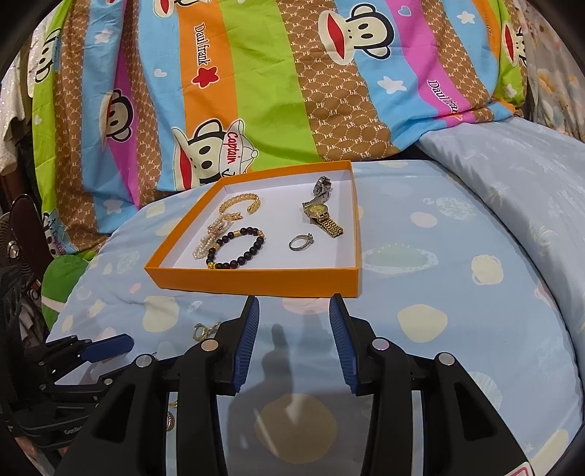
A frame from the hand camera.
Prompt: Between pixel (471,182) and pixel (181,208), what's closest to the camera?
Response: Pixel (471,182).

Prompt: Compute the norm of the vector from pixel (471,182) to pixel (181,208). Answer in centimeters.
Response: Roughly 44.8 cm.

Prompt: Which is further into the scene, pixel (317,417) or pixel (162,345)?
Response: Pixel (162,345).

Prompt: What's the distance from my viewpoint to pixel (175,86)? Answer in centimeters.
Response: Roughly 40.3 cm.

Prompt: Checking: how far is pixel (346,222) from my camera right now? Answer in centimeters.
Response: Roughly 23.7 cm.

